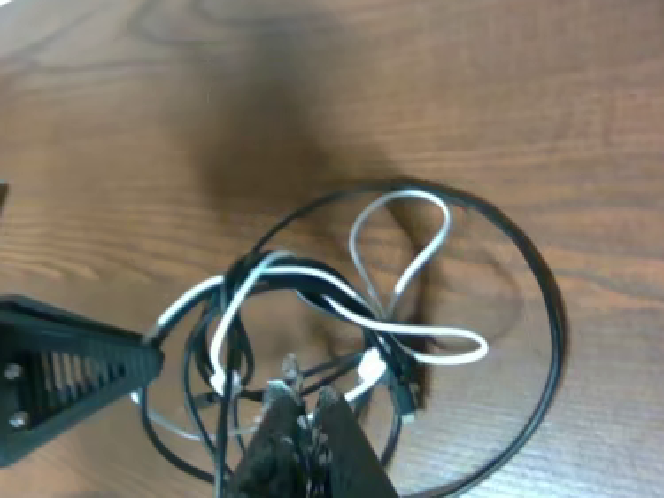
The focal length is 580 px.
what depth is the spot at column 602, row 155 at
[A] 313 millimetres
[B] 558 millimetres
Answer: [A] 313 millimetres
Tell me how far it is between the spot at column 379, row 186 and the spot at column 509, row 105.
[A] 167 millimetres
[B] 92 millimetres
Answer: [B] 92 millimetres
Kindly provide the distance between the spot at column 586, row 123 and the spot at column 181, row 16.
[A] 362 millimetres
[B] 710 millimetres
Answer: [A] 362 millimetres
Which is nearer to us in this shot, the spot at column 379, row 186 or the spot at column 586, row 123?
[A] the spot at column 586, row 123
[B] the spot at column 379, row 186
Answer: [A] the spot at column 586, row 123
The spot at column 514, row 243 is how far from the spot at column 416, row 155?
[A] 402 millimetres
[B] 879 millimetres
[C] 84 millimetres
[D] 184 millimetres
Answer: [C] 84 millimetres
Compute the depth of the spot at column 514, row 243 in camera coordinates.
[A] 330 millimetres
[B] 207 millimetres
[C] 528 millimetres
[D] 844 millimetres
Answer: [A] 330 millimetres
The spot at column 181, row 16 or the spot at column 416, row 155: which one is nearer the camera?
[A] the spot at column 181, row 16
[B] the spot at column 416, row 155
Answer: [B] the spot at column 416, row 155
